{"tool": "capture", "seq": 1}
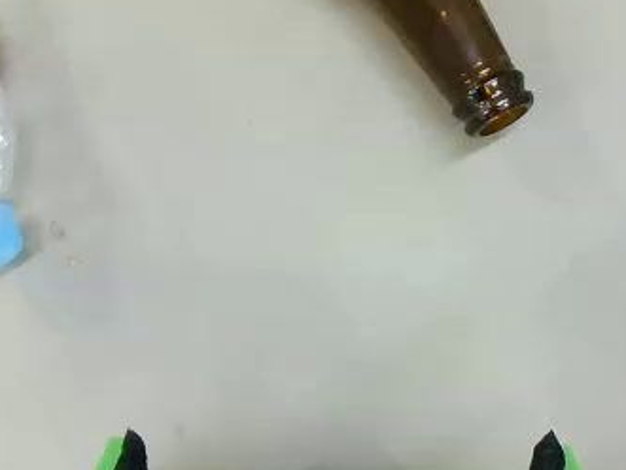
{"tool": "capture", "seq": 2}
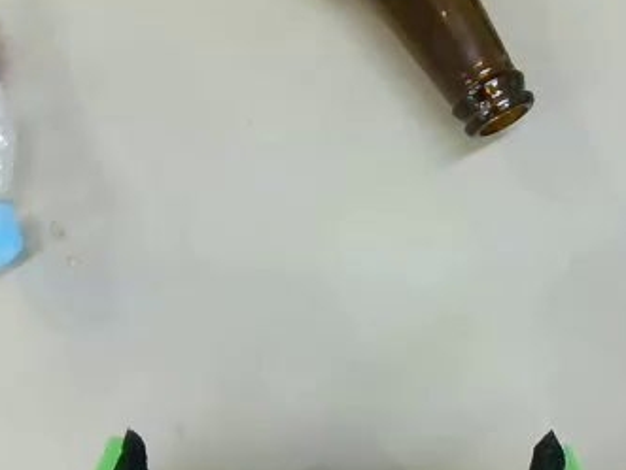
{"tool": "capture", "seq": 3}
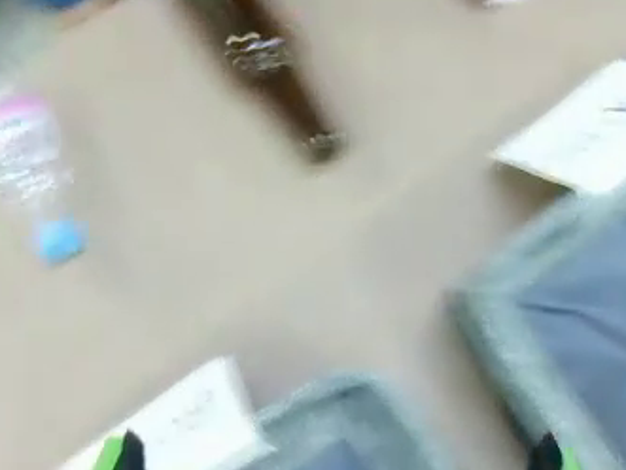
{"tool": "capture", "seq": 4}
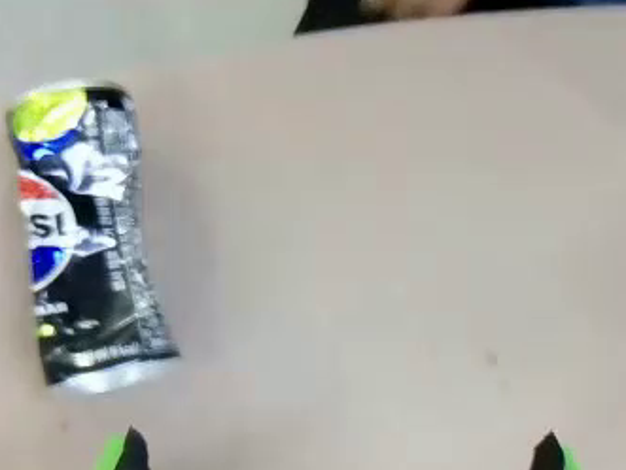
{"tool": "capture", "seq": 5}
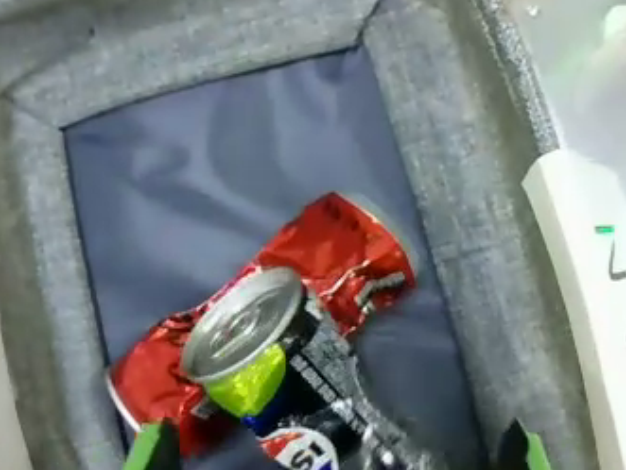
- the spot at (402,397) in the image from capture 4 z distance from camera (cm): 26.0
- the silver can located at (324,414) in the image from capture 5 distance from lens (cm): 21.7
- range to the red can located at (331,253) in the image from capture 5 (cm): 25.4
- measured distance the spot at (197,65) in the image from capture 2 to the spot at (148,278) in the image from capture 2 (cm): 8.0
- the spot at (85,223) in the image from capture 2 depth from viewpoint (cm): 23.9
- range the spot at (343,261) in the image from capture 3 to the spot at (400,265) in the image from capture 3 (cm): 3.6
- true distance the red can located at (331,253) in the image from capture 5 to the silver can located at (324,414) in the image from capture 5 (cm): 6.4
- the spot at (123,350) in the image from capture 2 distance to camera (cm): 22.9
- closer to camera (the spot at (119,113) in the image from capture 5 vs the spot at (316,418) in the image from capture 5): spot at (316,418) in the image from capture 5
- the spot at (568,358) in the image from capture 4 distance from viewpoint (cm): 27.7
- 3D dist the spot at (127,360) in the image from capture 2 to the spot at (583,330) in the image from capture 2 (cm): 15.5
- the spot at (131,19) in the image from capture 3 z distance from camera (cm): 49.5
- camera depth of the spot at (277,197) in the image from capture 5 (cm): 29.0
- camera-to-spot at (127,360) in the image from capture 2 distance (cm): 22.8
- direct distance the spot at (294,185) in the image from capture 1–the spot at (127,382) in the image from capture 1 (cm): 8.9
